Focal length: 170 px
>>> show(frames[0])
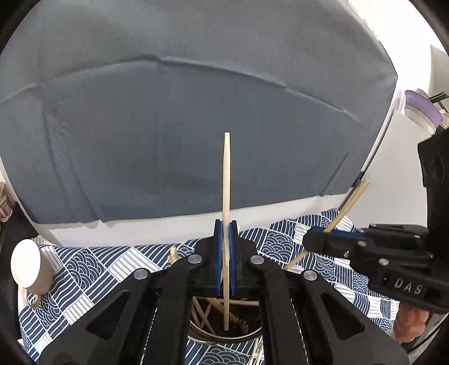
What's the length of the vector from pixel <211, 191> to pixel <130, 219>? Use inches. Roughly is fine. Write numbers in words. Eight inches.
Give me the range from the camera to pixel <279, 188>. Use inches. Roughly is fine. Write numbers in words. Seventeen inches.
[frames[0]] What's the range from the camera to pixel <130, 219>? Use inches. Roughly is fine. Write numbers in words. Thirteen inches.
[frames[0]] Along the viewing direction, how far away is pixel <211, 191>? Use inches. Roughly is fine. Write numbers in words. Fourteen inches.
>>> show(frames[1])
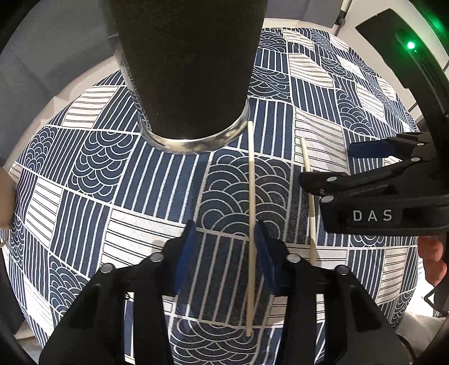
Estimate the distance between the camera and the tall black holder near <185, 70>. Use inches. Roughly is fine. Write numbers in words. Three inches.
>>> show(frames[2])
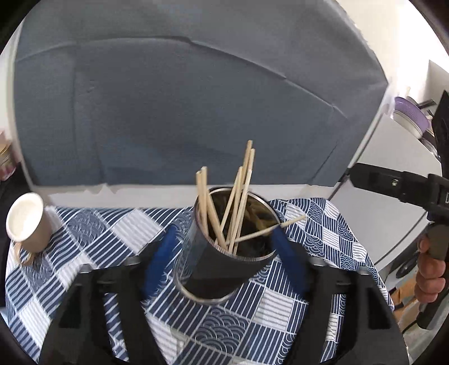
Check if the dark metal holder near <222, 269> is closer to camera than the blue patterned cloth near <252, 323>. Yep.
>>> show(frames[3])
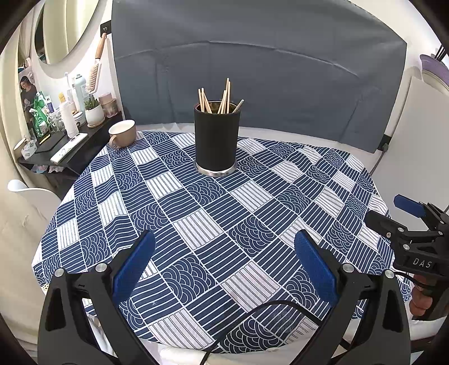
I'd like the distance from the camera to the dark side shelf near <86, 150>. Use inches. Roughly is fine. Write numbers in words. Seventeen inches.
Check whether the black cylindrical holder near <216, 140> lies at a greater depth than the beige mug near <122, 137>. Nope.
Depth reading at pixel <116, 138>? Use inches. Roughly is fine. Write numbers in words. Eighteen inches.
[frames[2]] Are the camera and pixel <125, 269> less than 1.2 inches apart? Nope.
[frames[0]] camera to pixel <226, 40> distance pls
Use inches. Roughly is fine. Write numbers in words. Seven inches.
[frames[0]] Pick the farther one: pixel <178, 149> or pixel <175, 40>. Pixel <178, 149>.
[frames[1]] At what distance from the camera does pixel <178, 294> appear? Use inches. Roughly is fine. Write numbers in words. Four inches.
